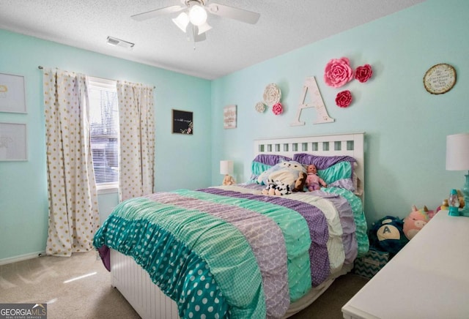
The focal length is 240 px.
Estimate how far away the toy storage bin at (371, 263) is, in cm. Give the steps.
Edge pixels: (357, 274), (381, 251)
True span ≈ 30.8 cm
Apparent span = √((381 − 357)² + (274 − 251)²) = 33 px
Distance from the camera = focal length × true span / apparent span = 240 × 30.8 / 33 = 224.0 cm
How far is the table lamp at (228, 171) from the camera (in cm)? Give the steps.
Edge pixels: (226, 160), (228, 185)
True span ≈ 40.7 cm
Apparent span = √((228 − 226)² + (185 − 160)²) = 25 px
Distance from the camera = focal length × true span / apparent span = 240 × 40.7 / 25 = 390.7 cm
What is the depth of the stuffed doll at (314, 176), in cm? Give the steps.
Edge pixels: (306, 167), (319, 189)
True span ≈ 27.5 cm
Apparent span = √((319 − 306)² + (189 − 167)²) = 26 px
Distance from the camera = focal length × true span / apparent span = 240 × 27.5 / 26 = 253.8 cm
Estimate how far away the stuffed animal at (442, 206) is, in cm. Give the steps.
Edge pixels: (447, 199), (435, 212)
True span ≈ 14.5 cm
Apparent span = √((447 − 435)² + (212 − 199)²) = 18 px
Distance from the camera = focal length × true span / apparent span = 240 × 14.5 / 18 = 193.3 cm
